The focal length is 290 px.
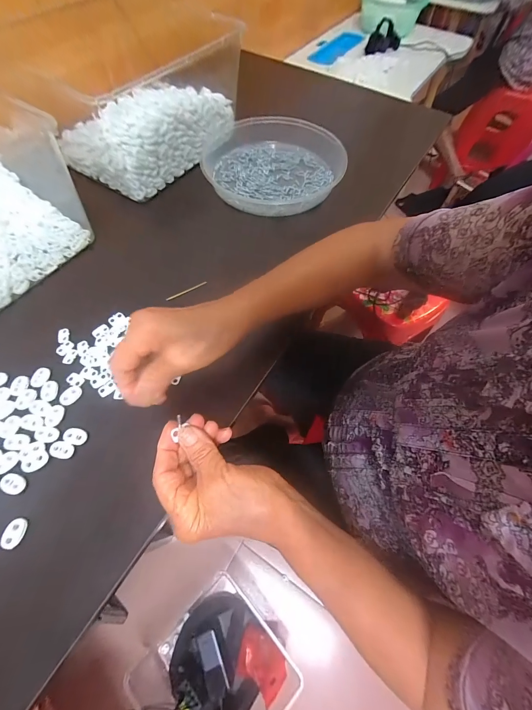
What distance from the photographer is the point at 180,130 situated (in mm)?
436

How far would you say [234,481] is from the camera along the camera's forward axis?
8.45 inches

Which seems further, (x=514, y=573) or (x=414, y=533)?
(x=414, y=533)

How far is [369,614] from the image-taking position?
0.23 meters

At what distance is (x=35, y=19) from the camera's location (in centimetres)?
46.1

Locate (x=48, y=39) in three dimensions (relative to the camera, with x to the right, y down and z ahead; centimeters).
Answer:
(-37.1, -53.6, 48.5)

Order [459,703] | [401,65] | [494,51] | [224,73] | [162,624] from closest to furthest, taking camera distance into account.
[459,703] → [224,73] → [162,624] → [401,65] → [494,51]

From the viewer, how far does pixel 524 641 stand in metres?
0.17

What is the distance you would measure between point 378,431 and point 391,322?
0.50 m

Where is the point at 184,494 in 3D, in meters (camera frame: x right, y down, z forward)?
(-0.061, 0.105, 0.215)

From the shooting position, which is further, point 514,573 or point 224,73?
point 224,73

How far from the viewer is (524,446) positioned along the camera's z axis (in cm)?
18.2

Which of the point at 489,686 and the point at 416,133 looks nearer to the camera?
the point at 489,686

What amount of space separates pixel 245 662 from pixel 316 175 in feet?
3.85

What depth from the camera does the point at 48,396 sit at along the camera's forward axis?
30.6 cm

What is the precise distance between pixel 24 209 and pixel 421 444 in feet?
1.98

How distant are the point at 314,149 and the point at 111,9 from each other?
17.43 inches

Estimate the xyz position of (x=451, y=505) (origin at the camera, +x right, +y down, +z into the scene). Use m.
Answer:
(0.147, 0.119, 0.225)

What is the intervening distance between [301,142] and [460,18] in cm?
154.9

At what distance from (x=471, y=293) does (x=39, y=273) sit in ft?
1.64

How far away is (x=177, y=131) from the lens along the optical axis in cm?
43.2

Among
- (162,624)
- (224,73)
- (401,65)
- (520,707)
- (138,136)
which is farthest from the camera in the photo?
(401,65)

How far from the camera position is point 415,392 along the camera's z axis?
288 millimetres
